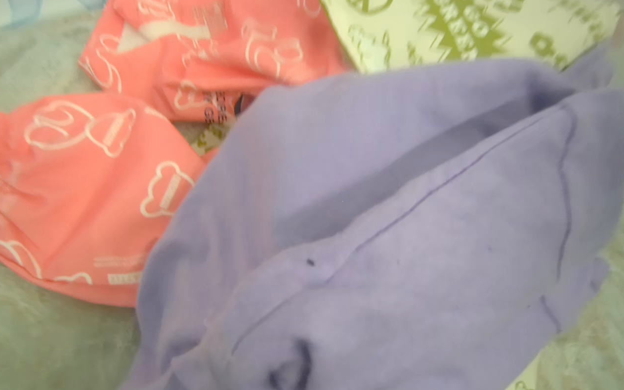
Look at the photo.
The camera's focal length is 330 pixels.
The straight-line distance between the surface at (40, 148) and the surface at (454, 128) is 23.4 cm.
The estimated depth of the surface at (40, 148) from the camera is 19.7 cm.
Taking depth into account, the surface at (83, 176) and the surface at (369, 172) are 17.9 cm apart.
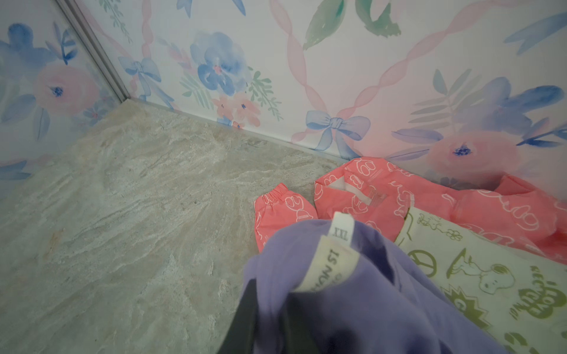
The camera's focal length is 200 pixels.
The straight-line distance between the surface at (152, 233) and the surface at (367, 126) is 49.7 cm.
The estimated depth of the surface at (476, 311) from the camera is 21.2 cm.
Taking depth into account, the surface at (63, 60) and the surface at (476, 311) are 92.5 cm apart.
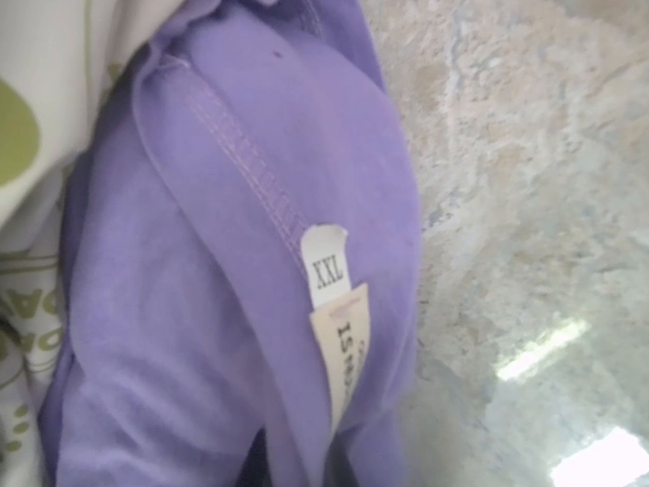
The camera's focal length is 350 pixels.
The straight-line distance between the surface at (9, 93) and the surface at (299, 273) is 6.0 cm.
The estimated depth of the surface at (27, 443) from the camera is 9.2 cm.
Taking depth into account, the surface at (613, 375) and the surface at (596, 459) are 2.2 cm apart.
